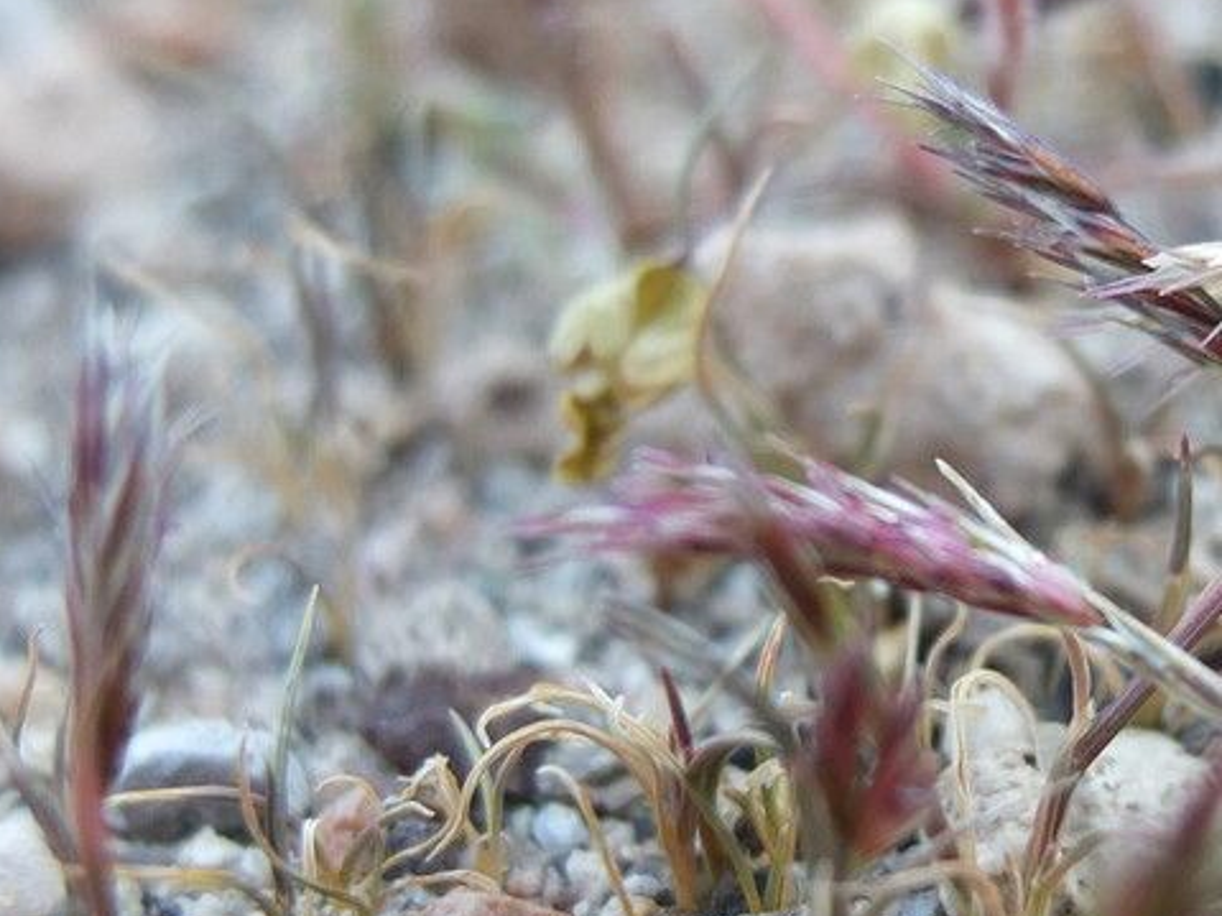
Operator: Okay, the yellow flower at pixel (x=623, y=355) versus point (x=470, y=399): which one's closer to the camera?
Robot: The yellow flower at pixel (x=623, y=355).
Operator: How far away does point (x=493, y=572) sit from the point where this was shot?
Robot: 20.7 cm.
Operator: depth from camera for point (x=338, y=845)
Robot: 17.1 cm.
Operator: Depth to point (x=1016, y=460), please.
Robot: 19.9 cm.
